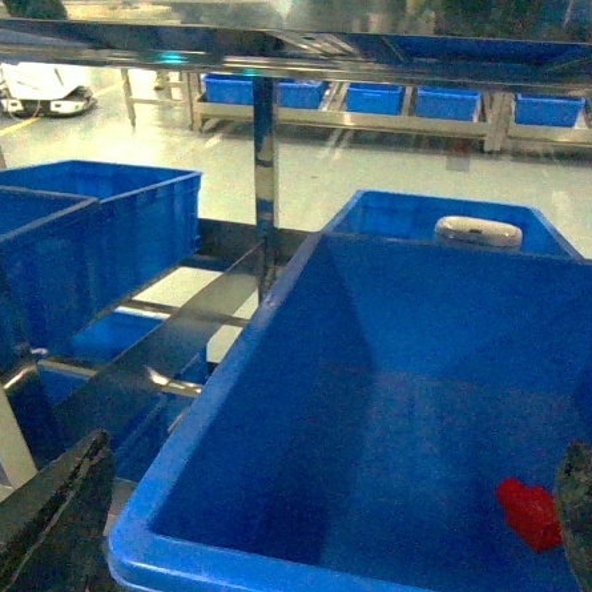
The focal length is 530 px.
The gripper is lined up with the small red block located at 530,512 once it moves 18.2 cm to the right and 26.8 cm down.
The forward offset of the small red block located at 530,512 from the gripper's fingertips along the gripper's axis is 21.7 cm.
